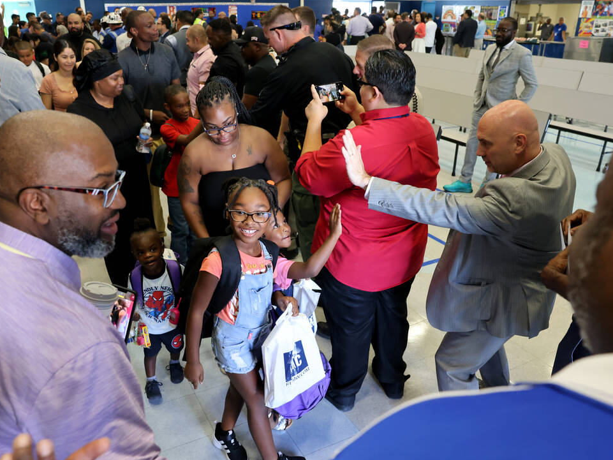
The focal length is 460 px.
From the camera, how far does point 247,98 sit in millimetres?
4062

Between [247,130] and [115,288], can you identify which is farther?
[247,130]

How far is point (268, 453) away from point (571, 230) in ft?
5.62

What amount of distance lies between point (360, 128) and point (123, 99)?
2.07 m

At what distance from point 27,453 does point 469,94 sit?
8.76m

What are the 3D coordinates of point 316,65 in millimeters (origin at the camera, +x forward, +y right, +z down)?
(3378, 72, -1200)

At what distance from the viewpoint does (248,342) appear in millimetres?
2184

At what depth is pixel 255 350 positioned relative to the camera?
2203mm

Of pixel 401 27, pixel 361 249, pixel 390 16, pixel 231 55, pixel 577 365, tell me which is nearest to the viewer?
pixel 577 365

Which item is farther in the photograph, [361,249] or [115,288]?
[361,249]

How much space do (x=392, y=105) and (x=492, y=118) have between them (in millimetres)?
484

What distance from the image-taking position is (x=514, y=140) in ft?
6.52

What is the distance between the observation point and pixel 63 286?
1036mm

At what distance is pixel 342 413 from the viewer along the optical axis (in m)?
2.79

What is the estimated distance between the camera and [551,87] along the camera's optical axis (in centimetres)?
754

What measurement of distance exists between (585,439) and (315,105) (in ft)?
7.73

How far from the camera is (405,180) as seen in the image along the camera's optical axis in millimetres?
2372

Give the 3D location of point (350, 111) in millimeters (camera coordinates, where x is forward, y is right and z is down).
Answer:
(2871, 270, -729)

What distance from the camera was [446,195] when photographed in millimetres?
2064

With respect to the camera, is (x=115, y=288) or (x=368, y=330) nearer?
(x=115, y=288)

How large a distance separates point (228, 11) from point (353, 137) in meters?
20.2

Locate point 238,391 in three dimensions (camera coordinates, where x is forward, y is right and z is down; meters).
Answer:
(2.23, -0.33, 0.78)

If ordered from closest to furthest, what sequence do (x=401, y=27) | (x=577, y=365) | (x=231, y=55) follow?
(x=577, y=365), (x=231, y=55), (x=401, y=27)
